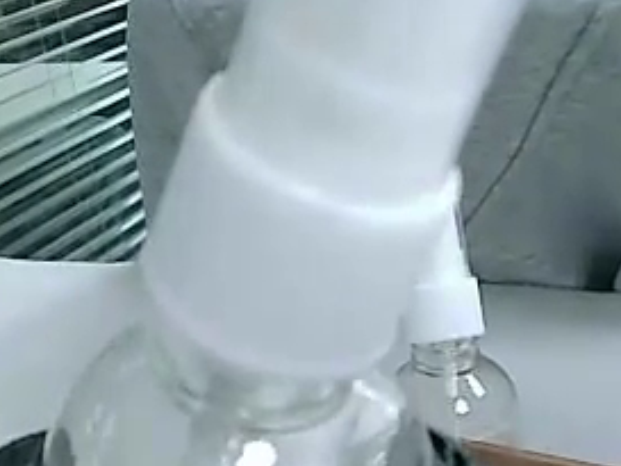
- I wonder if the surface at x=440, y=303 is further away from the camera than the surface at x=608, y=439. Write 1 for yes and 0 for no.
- 0
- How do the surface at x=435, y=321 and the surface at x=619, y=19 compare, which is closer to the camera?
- the surface at x=435, y=321
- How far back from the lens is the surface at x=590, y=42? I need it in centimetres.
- approximately 38.8 centimeters
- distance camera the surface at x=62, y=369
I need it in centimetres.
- approximately 52.8 centimeters
